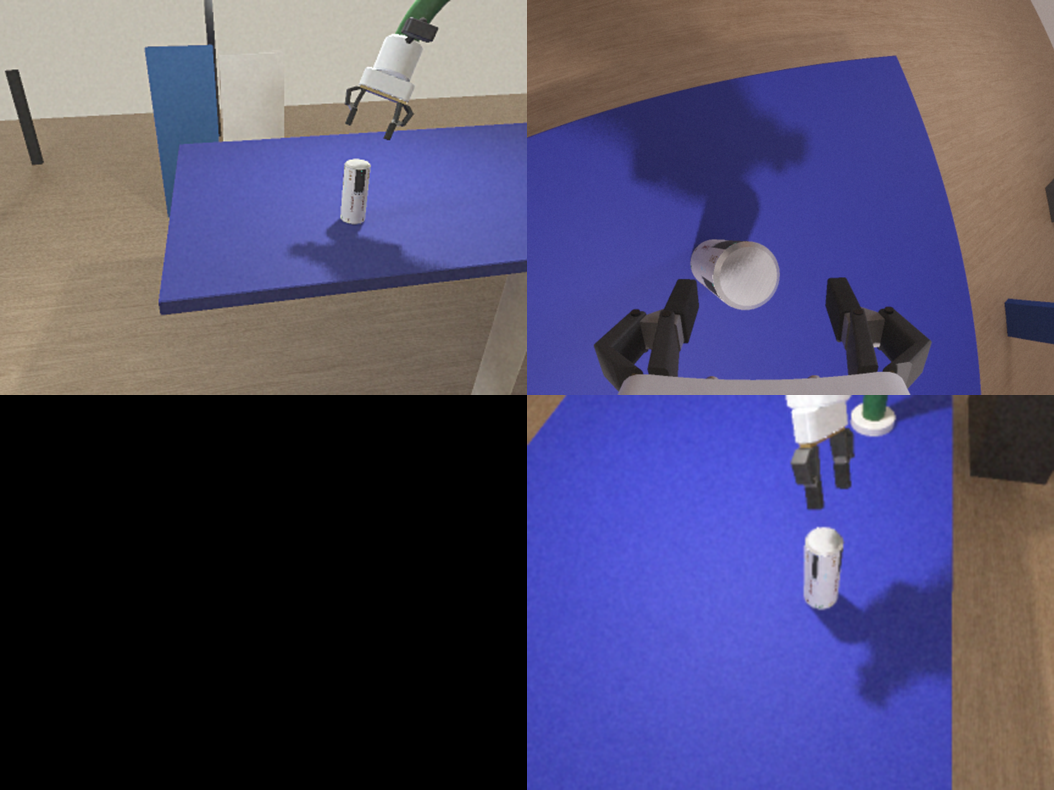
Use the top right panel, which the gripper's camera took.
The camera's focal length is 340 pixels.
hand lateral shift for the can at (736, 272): 2 cm left
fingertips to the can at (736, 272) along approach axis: 6 cm
